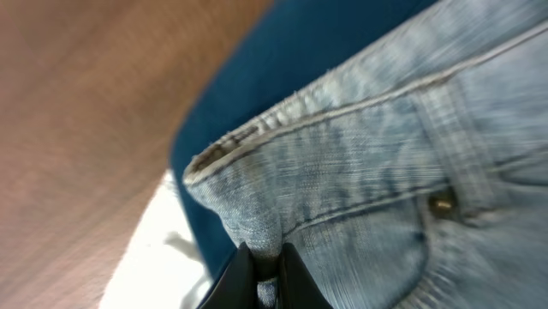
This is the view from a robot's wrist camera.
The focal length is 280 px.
Query: State whether the fingertips appear to the right or left of the navy cloth at (311, 33) in the image.
Result: left
Query: Image-frame direction for moving the denim at (417, 124) into line with the gripper: left or right?
Result: left
Query: Compared to the denim at (417, 124), which way vertically is the navy cloth at (311, 33) in the image, down or up?
Result: up
